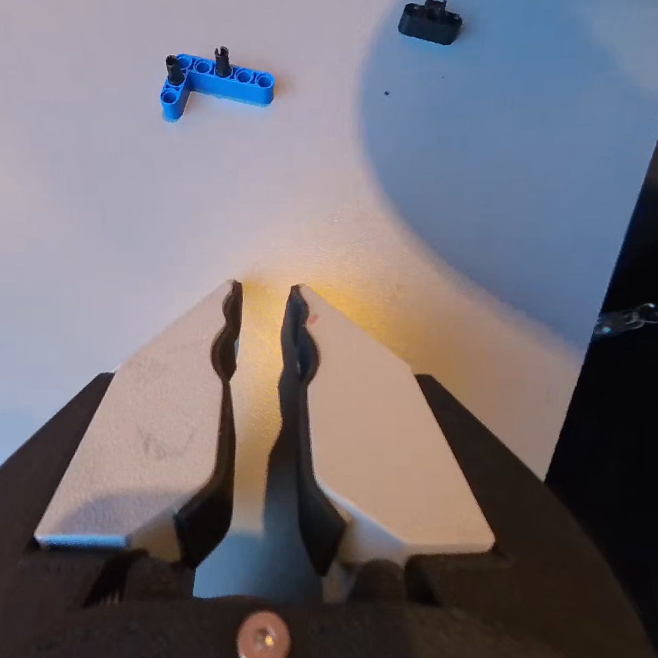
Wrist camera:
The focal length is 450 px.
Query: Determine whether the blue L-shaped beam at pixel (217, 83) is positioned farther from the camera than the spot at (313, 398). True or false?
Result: true
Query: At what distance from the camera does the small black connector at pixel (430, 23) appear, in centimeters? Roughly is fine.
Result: 18 cm
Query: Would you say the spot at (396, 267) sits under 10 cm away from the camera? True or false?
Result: false
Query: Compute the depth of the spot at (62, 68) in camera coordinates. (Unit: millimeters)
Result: 162 mm
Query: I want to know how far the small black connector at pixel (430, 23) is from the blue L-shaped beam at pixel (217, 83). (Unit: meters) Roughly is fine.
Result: 0.09 m
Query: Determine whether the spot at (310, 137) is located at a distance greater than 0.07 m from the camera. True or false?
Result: true
